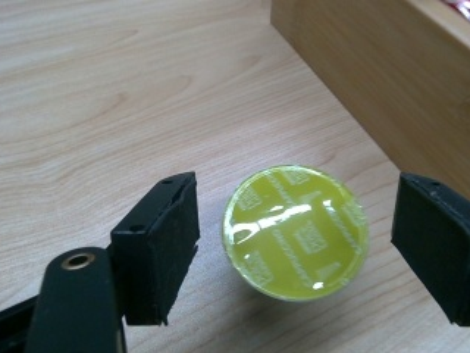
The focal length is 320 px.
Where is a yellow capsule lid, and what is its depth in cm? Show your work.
Position in the image: (295, 230)
Edges: (222, 233), (367, 233)
Span in pixels = 367 − 222 = 145 px
True span ≈ 5.2 cm
Distance from the camera = focal length × true span ÷ span in pixels = 320 × 5.2 ÷ 145 = 11.5 cm
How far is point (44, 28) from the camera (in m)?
0.224
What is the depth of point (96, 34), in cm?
22.4
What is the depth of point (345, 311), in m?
0.135
